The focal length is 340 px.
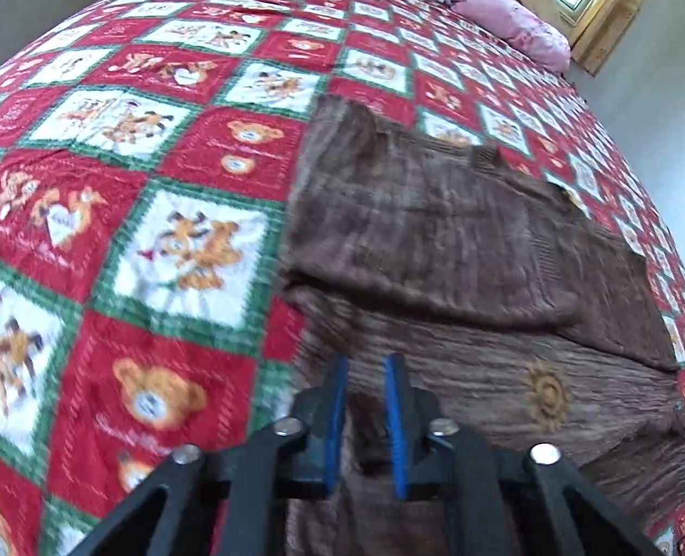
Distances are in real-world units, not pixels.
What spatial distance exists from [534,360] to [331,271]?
14.9 cm

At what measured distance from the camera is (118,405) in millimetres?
115

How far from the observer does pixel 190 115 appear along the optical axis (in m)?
0.220

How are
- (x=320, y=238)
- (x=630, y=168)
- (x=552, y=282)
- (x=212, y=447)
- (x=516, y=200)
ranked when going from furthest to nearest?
(x=630, y=168) → (x=516, y=200) → (x=552, y=282) → (x=320, y=238) → (x=212, y=447)

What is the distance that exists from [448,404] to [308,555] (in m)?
0.104

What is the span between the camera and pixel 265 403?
138 mm

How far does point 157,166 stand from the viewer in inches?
7.29

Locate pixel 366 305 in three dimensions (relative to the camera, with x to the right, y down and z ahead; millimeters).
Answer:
(13, 14, 173)

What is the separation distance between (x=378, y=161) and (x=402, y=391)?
7.14 inches

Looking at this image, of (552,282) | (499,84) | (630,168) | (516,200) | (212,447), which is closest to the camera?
(212,447)

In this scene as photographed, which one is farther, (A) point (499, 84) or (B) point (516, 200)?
(A) point (499, 84)

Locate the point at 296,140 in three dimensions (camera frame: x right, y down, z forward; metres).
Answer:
(-0.036, -0.104, 0.236)

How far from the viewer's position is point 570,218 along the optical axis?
30.7 centimetres

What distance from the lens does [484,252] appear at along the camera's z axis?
0.227 m

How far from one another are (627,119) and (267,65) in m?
2.286

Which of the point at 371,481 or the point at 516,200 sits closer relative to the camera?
the point at 371,481

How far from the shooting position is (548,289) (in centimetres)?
22.6

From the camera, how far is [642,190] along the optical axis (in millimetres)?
640

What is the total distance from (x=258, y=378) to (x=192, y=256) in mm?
73

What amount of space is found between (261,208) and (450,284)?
0.125 metres

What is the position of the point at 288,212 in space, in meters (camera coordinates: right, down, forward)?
(-0.031, -0.038, 0.188)

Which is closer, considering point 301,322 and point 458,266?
point 301,322

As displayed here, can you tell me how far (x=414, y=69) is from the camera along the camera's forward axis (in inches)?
14.44
